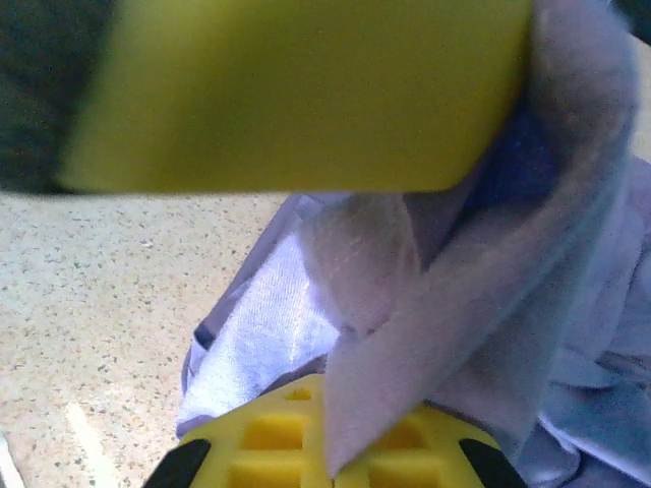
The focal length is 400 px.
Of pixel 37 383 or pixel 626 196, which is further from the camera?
pixel 626 196

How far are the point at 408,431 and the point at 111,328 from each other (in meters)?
0.277

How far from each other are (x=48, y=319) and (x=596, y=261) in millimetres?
408

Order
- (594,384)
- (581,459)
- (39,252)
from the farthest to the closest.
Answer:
(39,252)
(594,384)
(581,459)

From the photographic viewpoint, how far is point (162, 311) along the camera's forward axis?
0.294 m

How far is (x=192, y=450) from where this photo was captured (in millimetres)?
61

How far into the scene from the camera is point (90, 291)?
30.0 centimetres

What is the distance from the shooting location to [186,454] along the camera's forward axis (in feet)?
0.197

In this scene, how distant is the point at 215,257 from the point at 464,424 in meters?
0.272

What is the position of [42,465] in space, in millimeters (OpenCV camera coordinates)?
(-179, 137, 249)

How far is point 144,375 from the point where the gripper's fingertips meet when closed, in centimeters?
22.8

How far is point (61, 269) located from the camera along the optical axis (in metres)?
0.306

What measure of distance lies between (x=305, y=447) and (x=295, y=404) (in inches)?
0.55

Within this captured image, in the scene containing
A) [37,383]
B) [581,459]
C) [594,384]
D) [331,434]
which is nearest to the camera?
[331,434]

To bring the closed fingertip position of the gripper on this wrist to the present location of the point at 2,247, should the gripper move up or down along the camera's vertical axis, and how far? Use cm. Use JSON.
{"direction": "up", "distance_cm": 3.5}

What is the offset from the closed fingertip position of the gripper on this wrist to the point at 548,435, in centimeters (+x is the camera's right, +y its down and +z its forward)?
(12.8, 7.5, 13.6)

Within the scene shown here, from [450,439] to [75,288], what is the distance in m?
0.317

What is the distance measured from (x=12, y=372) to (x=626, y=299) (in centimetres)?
44.1

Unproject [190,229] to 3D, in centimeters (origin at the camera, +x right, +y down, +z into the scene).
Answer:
(-11.1, -1.5, 32.5)

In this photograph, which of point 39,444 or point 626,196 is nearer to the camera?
point 39,444

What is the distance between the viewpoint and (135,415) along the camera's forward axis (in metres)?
0.262

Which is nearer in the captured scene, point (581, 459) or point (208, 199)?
point (581, 459)

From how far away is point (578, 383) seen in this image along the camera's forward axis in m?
0.242

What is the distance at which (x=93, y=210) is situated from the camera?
0.330 m

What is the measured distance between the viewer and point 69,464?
24.9 centimetres

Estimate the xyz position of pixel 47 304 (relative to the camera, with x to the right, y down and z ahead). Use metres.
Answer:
(-0.208, 0.042, 0.294)

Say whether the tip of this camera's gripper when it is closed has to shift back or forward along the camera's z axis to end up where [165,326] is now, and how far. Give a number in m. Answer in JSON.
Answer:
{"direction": "forward", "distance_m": 0.196}
